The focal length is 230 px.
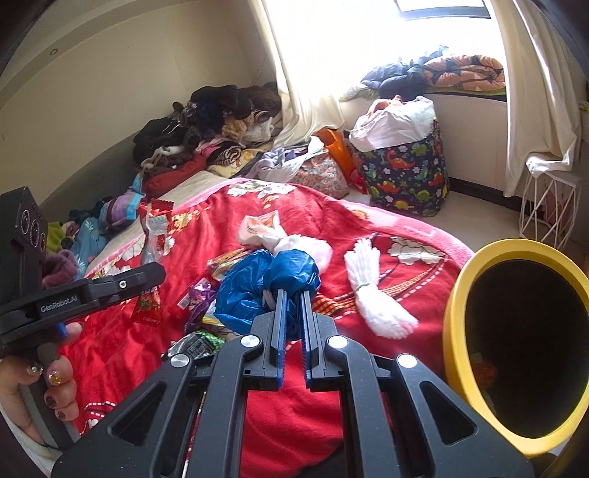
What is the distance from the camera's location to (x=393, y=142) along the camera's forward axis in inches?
36.56

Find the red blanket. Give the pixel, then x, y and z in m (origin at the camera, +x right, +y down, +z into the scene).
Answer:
[295, 423], at (0.002, 0.157, 0.147)

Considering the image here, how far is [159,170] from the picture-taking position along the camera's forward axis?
1.348 m

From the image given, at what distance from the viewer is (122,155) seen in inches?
60.59

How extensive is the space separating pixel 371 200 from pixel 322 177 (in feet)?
1.155

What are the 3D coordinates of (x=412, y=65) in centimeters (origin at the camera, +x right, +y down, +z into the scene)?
(72.5, -107.0, 91.1)

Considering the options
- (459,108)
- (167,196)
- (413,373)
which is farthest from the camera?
(167,196)

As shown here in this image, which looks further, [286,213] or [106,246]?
[106,246]

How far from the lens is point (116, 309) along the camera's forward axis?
1.147ft

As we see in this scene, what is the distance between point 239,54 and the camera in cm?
192.2

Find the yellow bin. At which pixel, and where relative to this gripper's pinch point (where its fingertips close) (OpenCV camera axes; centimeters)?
(457, 324), offset (14.5, 3.7, 2.3)

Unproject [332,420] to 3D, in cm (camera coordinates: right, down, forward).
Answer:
(3.5, 16.0, 15.2)

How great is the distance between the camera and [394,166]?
1011mm

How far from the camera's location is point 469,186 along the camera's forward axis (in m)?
1.074

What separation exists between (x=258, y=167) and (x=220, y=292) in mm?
1443

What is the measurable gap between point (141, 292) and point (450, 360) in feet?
0.815

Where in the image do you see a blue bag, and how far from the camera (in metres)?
(265, 283), 0.127 metres

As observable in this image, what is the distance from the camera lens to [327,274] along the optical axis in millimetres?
304

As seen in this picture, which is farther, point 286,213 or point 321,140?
point 321,140

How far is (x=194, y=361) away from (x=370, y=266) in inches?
8.65
